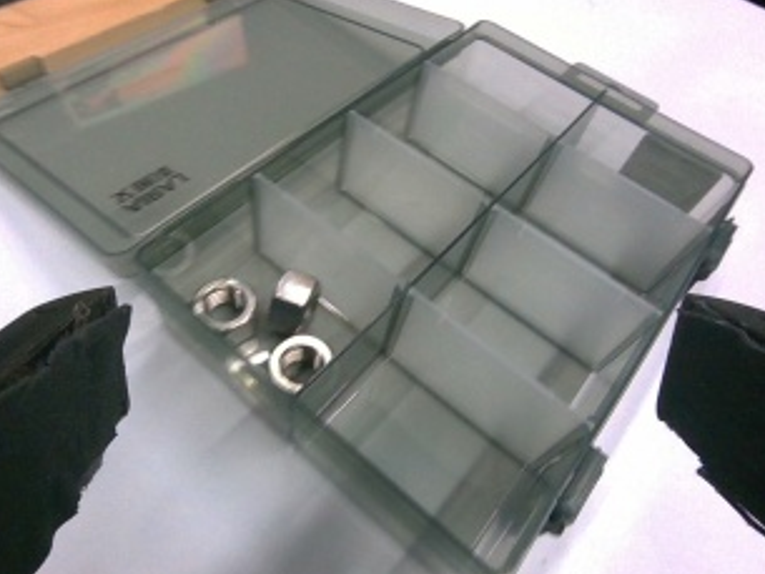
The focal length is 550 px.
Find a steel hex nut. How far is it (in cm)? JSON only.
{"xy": [294, 299], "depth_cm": 18.2}
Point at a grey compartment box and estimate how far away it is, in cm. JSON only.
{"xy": [342, 141], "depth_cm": 21.1}
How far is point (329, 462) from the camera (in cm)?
16.9
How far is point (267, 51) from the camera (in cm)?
27.7
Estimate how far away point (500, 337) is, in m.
0.201
